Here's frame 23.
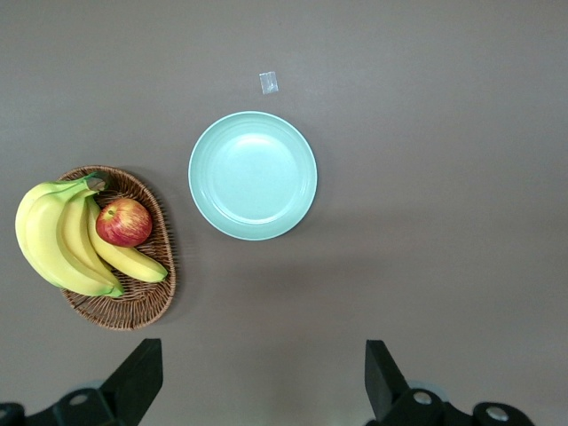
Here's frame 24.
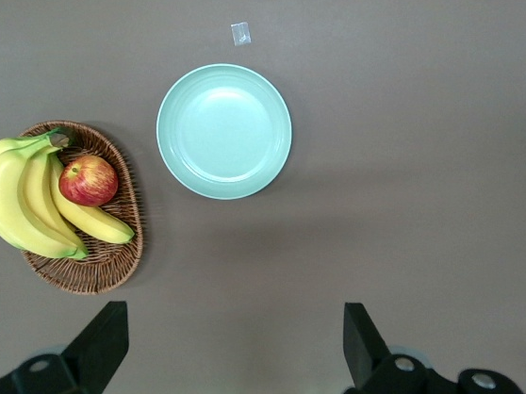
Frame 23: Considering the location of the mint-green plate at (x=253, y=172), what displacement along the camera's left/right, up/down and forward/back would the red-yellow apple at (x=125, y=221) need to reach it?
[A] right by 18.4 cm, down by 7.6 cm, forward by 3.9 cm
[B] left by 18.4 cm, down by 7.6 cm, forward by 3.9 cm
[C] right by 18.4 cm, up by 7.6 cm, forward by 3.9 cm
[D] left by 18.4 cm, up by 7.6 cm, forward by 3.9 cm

C

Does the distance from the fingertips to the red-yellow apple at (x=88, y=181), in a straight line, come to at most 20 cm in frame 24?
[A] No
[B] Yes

A

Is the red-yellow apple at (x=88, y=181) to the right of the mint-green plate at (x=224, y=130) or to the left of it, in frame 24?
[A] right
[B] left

B

